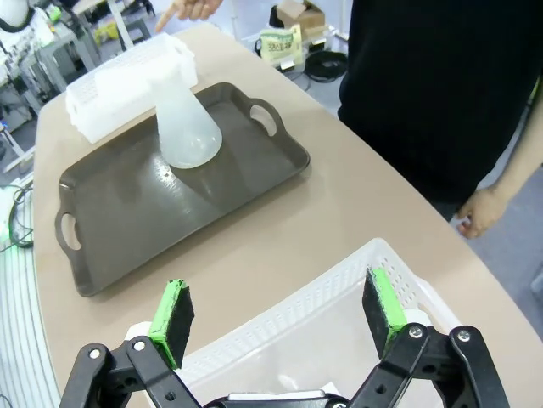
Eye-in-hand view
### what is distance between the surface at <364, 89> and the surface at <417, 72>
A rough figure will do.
12 centimeters

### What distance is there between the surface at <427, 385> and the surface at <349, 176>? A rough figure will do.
30 centimeters

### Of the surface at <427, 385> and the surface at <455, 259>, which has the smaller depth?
the surface at <427, 385>

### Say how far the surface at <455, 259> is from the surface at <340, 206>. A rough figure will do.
17 centimeters

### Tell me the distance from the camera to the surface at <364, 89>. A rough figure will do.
49 centimeters

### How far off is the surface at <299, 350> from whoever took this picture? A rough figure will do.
32 centimeters

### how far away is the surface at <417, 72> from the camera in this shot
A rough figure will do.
38 centimeters

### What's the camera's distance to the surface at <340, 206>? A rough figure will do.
42 centimeters

